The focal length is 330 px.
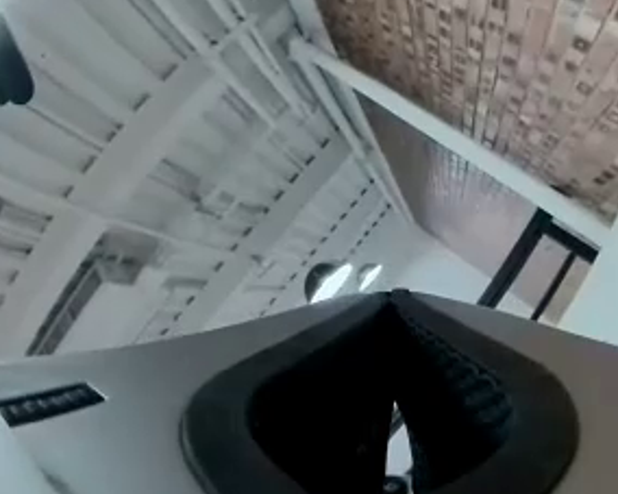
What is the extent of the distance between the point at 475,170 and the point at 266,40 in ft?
5.530

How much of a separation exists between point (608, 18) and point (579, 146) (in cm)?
64.0

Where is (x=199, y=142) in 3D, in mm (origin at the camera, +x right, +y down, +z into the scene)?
(-924, -801, 2640)

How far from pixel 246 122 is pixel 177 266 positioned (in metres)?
1.698

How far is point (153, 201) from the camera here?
277.1 centimetres

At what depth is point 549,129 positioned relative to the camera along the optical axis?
1012mm

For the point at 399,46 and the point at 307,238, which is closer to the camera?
the point at 399,46

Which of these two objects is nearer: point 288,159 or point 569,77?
point 569,77

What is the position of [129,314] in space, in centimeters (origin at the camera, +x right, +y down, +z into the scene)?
(-157.4, 65.1, 300.1)

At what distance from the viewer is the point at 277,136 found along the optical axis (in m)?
3.077

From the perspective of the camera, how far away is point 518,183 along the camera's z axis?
125.1cm

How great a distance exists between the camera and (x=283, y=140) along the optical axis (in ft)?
10.969

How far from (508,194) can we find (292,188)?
2589 millimetres

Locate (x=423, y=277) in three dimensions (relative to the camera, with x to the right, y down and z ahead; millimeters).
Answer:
(2191, 672, 6418)

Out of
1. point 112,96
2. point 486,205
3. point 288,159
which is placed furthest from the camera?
point 288,159

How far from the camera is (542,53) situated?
2.292 feet

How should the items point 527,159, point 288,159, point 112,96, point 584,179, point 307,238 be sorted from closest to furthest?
point 584,179, point 527,159, point 112,96, point 288,159, point 307,238

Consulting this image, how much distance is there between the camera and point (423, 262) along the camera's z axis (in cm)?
642.8

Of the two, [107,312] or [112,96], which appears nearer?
[112,96]

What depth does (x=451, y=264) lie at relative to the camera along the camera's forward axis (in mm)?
6227

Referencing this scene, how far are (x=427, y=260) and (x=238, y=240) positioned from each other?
3.915 meters

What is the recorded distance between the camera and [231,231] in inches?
152.01

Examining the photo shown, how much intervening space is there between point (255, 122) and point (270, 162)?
740 millimetres
